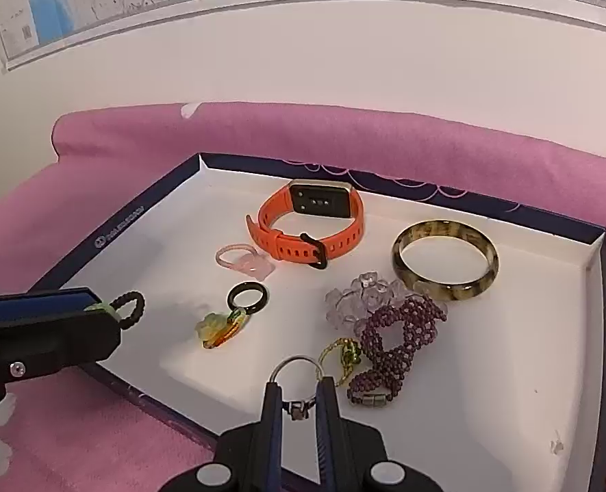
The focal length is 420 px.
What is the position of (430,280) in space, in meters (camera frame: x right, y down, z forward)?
(0.065, 0.017, 0.207)

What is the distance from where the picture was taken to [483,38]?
0.252 metres

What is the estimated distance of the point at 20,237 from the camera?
33.6 centimetres

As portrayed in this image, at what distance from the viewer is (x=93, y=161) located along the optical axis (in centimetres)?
46.3

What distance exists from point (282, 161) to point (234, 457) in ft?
0.766

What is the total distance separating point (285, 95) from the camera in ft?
1.184

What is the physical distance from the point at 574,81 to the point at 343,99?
0.611ft

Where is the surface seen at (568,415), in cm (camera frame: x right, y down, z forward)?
(11.8, 7.1, 14.7)

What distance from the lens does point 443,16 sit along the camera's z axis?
0.257 meters

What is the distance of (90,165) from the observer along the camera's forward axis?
451mm

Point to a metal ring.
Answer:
[294, 369]

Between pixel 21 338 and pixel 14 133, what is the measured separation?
2.565ft

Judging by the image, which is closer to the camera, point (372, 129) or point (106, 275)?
point (106, 275)

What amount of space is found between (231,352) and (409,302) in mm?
90

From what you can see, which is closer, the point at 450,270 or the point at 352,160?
the point at 450,270

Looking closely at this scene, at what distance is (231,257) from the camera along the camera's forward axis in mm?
259

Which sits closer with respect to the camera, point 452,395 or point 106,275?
point 452,395

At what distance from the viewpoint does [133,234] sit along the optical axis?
0.914 feet
